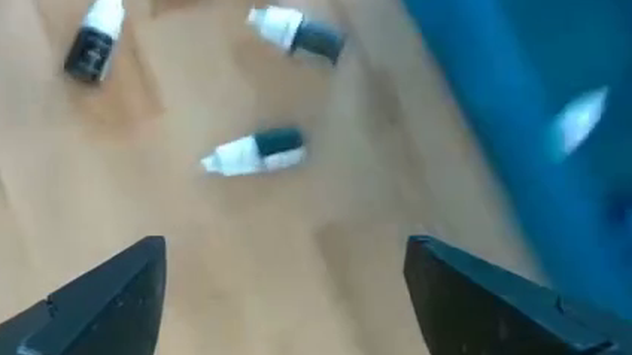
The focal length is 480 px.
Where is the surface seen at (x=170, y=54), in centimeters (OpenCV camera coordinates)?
(-7.3, -6.2, 23.6)

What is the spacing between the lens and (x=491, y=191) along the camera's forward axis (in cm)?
25.9

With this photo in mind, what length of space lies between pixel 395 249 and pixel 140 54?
16.0cm

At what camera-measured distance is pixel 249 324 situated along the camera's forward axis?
0.227m

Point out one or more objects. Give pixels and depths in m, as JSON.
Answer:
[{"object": "loose food coloring bottles", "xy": [255, 149], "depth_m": 0.227}]

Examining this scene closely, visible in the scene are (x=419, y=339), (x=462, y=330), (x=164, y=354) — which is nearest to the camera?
(x=462, y=330)

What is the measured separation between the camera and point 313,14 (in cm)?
25.4

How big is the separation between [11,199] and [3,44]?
7.8 cm

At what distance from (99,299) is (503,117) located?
20.3cm

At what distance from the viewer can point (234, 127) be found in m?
0.238

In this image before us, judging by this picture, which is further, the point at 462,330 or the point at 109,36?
the point at 109,36

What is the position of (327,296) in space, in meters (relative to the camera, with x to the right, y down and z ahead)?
(0.005, 0.057, 0.236)

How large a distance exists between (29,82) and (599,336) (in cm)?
24.4

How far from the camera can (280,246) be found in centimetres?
23.5

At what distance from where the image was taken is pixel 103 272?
3.16 inches

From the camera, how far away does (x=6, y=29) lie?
0.729 ft

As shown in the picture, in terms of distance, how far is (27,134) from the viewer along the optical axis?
21.8 centimetres

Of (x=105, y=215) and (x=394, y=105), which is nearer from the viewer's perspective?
(x=105, y=215)
